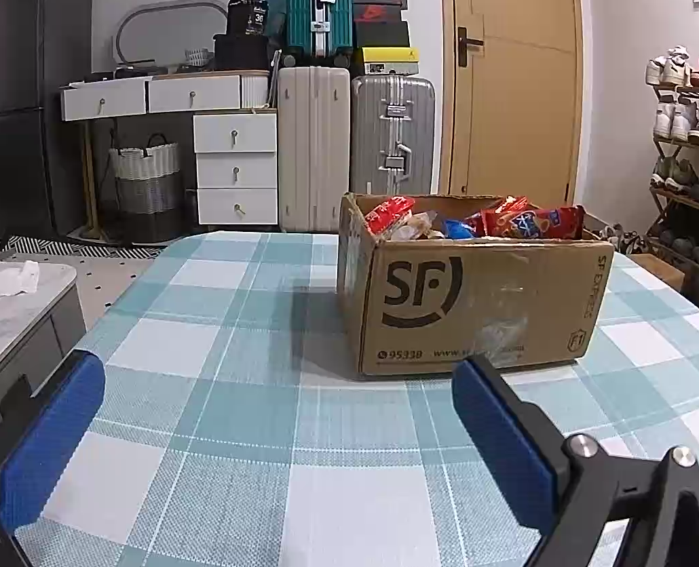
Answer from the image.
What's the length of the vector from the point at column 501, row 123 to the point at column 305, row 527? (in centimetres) The distance is about 238.6 centimetres.
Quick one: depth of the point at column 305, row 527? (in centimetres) 18.5 centimetres.
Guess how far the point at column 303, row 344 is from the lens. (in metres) Maybe 0.339 metres.
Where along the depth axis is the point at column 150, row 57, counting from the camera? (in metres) I'd say 1.720 metres.
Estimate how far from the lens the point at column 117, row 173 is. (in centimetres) It's 158.5 centimetres away.
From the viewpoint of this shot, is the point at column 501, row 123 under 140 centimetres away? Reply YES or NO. NO
